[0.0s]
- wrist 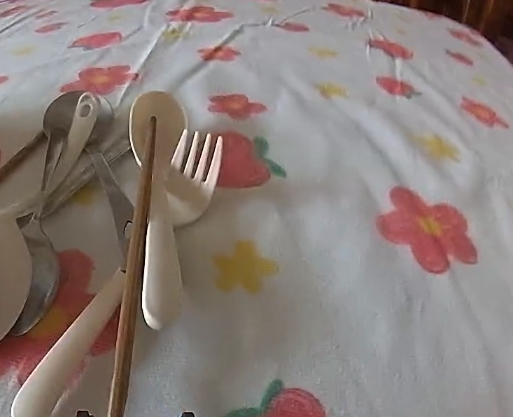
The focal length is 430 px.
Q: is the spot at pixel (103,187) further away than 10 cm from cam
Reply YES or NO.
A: YES
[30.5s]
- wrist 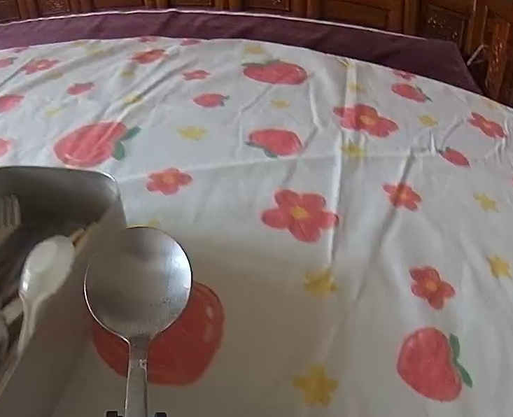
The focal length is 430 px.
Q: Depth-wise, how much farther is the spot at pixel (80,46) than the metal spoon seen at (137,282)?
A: 47.0 cm
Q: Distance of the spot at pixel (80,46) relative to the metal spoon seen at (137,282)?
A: 59.8 cm
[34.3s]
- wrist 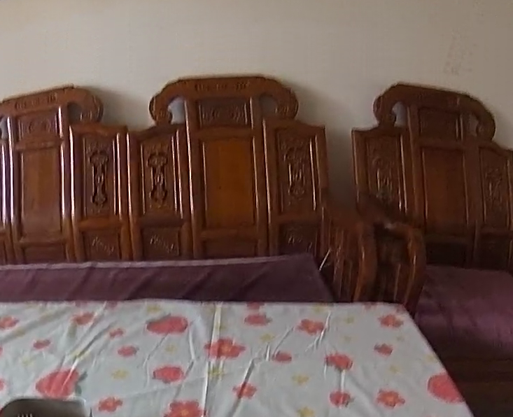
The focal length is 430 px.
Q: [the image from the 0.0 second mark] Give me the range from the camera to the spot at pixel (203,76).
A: 30.4 cm
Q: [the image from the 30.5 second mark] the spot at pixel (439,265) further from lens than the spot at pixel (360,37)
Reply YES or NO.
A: NO
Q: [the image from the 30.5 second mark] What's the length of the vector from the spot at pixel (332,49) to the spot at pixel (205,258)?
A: 76.6 cm
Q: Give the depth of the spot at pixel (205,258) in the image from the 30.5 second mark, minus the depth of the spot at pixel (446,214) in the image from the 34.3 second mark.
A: -122.3 cm
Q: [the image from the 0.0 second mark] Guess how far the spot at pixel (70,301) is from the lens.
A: 15.2 cm
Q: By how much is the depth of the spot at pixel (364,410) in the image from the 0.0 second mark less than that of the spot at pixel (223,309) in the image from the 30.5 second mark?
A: 12.4 cm
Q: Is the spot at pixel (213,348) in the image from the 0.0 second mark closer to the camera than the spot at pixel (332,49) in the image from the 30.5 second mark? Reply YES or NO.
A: YES
